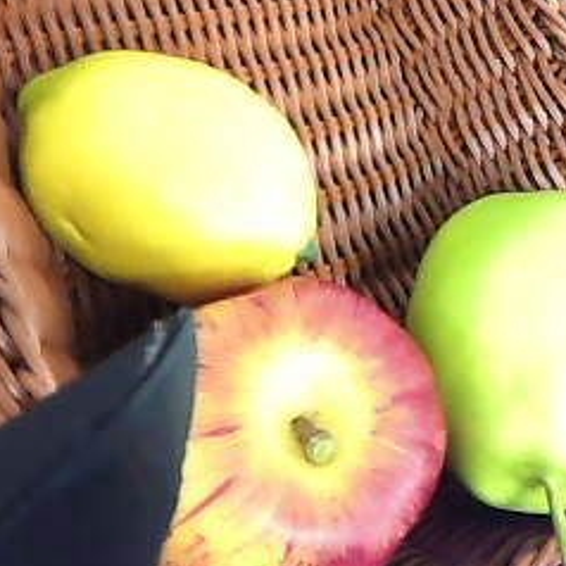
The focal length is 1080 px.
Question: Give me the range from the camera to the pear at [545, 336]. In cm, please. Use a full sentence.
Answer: The camera sees the pear at [545, 336] at a depth of 25.7 centimetres.

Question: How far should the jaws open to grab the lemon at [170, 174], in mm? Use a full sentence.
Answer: The breadth of the lemon at [170, 174] is about 70 millimetres.

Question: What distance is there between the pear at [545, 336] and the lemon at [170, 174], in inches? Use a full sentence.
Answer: The 3D distance between the pear at [545, 336] and the lemon at [170, 174] comes to 3.8 inches.

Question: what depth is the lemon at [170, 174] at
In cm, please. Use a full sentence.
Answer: The camera is separated from the lemon at [170, 174] by 25.2 centimetres.

